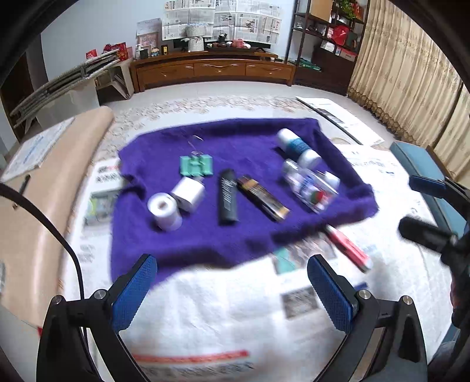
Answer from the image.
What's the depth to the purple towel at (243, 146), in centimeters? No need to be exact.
~29 centimeters

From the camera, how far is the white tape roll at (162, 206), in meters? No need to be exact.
~0.19 meters

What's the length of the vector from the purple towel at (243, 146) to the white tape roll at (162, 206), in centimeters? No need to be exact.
~18 centimeters

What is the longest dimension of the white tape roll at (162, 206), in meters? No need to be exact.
~0.05 meters

